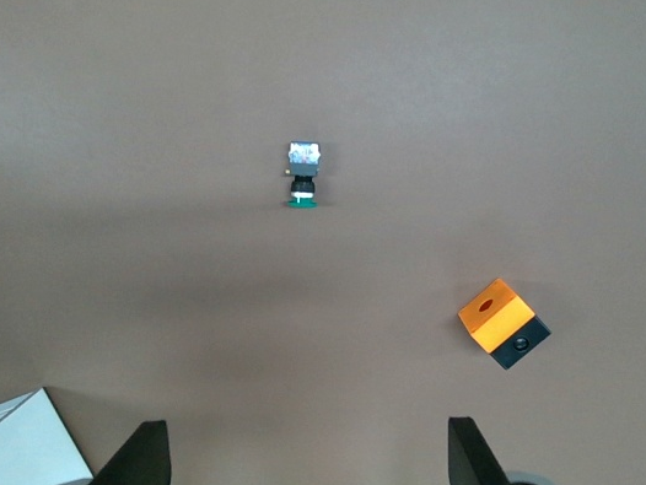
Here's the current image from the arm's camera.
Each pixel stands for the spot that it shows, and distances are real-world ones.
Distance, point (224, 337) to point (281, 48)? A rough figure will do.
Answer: Approximately 38 cm
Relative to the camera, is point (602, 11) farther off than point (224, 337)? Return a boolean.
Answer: False
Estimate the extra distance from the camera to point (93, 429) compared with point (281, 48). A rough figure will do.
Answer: Approximately 13 cm
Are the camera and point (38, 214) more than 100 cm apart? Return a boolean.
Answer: False
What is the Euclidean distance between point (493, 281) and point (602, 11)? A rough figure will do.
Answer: Approximately 34 cm
